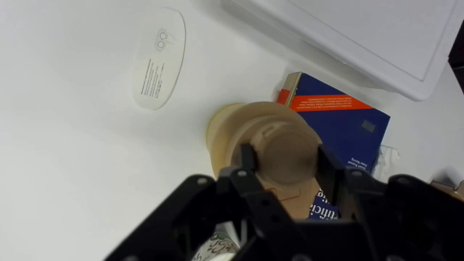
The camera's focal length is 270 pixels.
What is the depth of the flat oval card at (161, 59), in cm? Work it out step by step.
Physical size ~ 6.7 cm
Opposite edges: (136, 52), (182, 65)
Size in pixels = sqrt((182 - 136)**2 + (65 - 52)**2) = 48 px
Distance = focal length * physical size / size in pixels = 270 * 6.7 / 48 = 37.7 cm
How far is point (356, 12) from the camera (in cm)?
32.8
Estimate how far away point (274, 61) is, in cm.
43.2
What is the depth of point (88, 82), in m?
0.378
